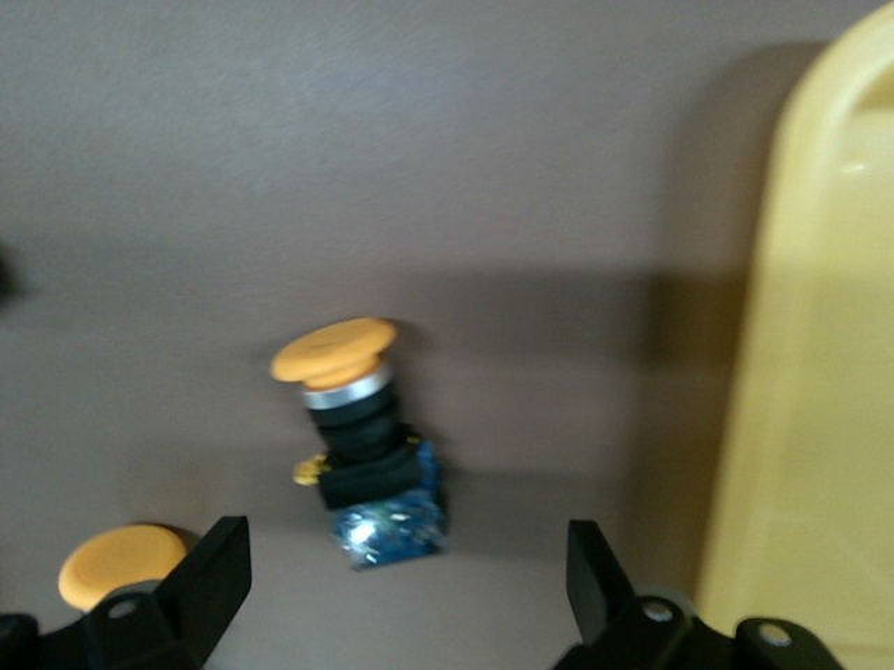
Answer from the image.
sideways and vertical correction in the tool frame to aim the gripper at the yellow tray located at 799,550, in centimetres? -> 14.1 centimetres right, 2.3 centimetres down
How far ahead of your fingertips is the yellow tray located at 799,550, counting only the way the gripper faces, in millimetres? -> about 31 millimetres
